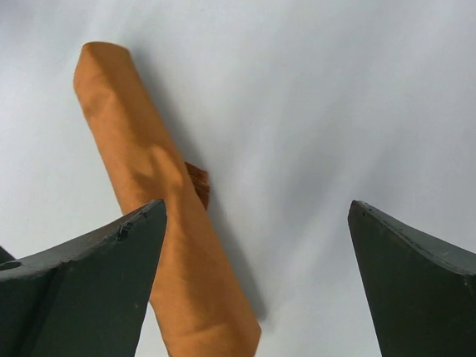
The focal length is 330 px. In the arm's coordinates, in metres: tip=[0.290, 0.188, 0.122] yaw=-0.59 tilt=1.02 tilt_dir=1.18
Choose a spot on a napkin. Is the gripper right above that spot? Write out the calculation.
Napkin: at (185, 252)
Where the gripper would land: (301, 203)
Error right in the image ≈ -0.070 m
Error up in the image ≈ -0.034 m
Image right, in the arm's axes = (cos(yaw), sin(yaw)) = (cos(-0.59), sin(-0.59)) = (0.831, -0.556)
Image up, in the arm's axes = (-sin(yaw), cos(yaw)) = (0.556, 0.831)
Move = error right × image right + error up × image up = -0.070 × (0.831, -0.556) + (-0.034) × (0.556, 0.831) = (-0.077, 0.011) m
Target = tip + move = (0.290, 0.188) + (-0.077, 0.011) = (0.213, 0.199) m
Length of the move = √((-0.077)² + 0.011²) = 0.078 m
Lined up (within 0.02 m)? 0.078 ≥ 0.02, so no
